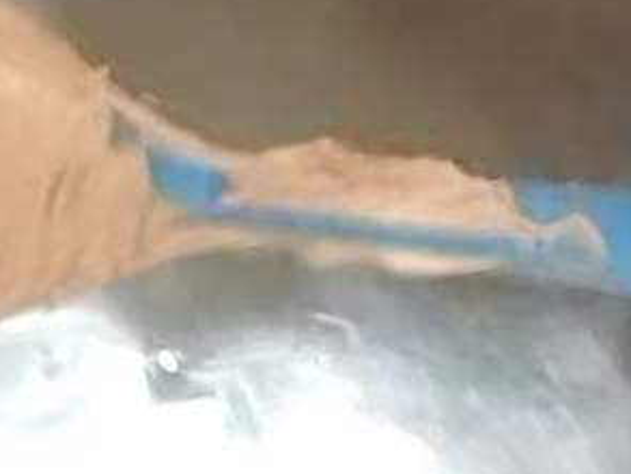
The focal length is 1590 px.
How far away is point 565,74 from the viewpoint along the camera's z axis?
47.6 centimetres

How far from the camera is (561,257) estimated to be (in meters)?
0.245

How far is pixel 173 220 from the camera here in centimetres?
23.1

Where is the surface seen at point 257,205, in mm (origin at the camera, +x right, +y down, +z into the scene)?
(-9, -5, 234)

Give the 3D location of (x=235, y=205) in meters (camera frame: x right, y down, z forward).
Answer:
(-0.012, -0.005, 0.233)

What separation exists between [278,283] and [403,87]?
0.227 ft

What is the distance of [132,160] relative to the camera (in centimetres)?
22.9

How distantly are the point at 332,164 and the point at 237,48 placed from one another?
0.795 ft

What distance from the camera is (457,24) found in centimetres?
47.7

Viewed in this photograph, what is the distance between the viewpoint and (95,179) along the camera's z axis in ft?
0.746

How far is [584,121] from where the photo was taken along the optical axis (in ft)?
1.555

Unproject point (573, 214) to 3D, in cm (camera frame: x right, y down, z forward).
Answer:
(3.9, -0.3, 24.4)

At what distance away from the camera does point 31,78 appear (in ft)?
0.741

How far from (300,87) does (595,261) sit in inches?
9.30

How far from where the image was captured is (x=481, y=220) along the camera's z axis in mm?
241

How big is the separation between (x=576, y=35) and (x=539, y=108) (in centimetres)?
2.5
